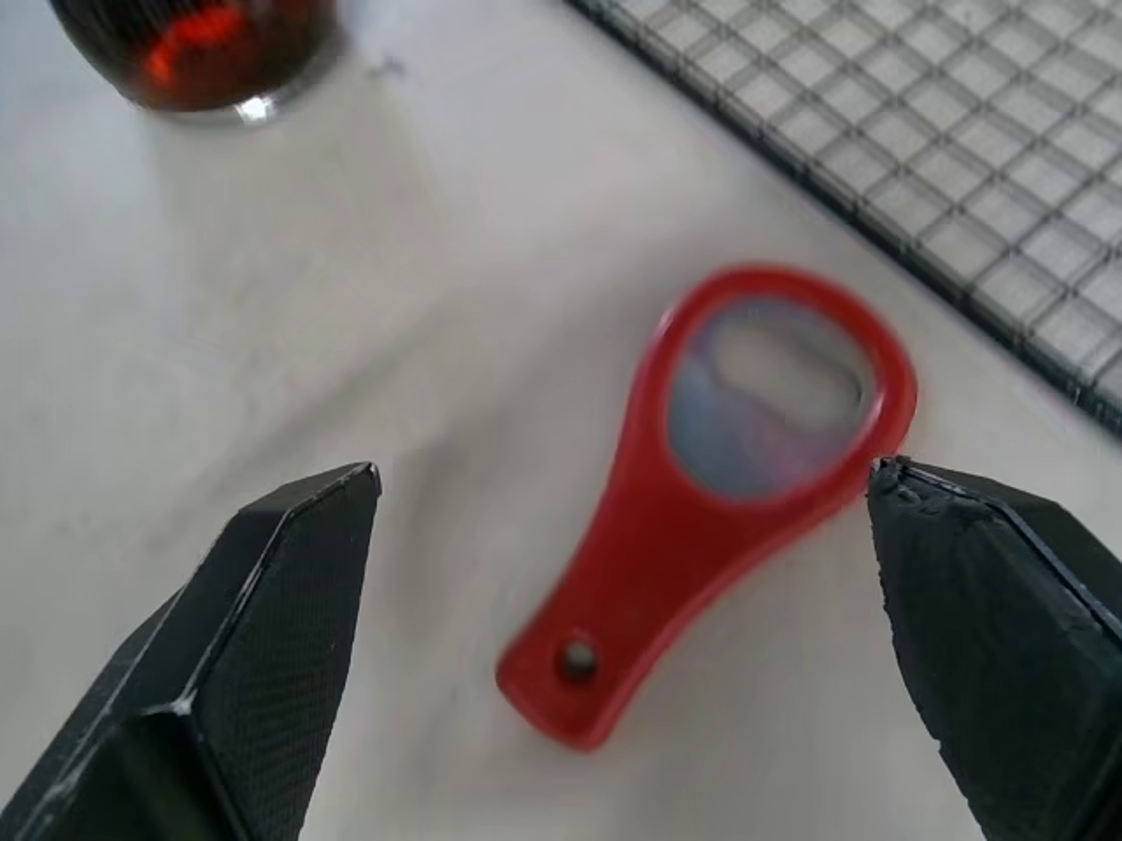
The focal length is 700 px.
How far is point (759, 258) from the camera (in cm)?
14.4
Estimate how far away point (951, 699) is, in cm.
7.5
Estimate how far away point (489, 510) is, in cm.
12.4
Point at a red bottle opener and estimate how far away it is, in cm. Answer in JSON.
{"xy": [774, 386], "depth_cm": 13.0}
